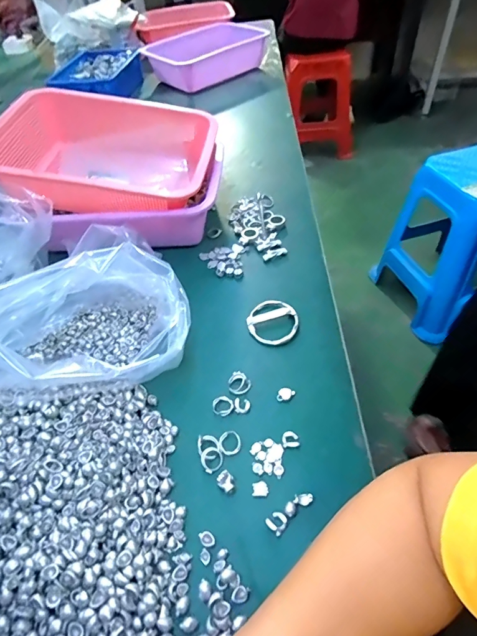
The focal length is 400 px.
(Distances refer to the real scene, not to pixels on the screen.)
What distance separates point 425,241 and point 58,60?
1.41 meters

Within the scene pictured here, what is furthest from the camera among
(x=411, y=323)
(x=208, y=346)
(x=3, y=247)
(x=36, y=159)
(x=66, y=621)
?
(x=411, y=323)

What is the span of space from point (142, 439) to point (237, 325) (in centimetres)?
17.7

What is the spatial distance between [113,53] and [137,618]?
1.25 metres

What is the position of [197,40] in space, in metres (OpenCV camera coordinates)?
(-0.118, -0.792, 1.143)

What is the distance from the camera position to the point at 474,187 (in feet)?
3.50

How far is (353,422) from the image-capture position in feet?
1.27

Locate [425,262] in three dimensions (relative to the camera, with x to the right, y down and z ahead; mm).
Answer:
(765, -226, 1646)

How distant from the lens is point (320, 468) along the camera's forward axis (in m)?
0.36

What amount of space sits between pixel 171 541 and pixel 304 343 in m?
0.24

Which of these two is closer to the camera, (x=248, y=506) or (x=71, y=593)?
(x=71, y=593)

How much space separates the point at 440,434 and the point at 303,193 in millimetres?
725

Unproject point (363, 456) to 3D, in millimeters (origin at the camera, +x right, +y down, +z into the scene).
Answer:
(114, 126, 365)

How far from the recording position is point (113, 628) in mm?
289

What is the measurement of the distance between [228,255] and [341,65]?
1875mm

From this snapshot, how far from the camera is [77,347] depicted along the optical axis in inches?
18.46

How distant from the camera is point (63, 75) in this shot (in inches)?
39.73

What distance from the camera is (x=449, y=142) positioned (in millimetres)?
2416

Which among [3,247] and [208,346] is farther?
[3,247]

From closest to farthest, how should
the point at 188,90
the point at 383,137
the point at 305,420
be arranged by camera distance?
the point at 305,420, the point at 188,90, the point at 383,137

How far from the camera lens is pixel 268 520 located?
0.34 metres

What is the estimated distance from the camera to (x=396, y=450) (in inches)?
43.27

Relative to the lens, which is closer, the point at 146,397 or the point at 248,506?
the point at 248,506
